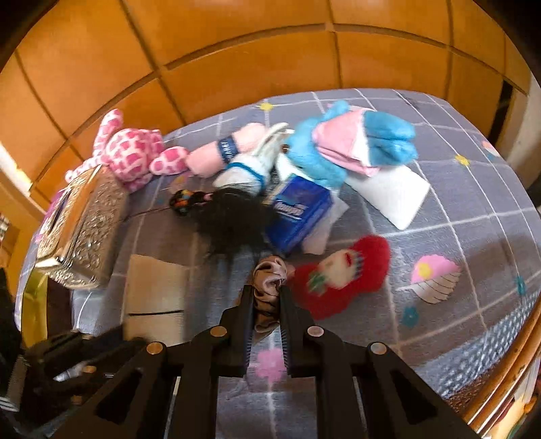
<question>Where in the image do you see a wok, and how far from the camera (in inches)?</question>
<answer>This photo doesn't show any wok.</answer>
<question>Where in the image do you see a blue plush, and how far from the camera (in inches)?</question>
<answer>(338, 149), 6 inches</answer>
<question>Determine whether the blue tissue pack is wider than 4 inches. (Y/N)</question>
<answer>N</answer>
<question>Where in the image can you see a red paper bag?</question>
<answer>No red paper bag in view, so I can't say.</answer>
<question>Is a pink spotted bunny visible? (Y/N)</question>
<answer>Y</answer>
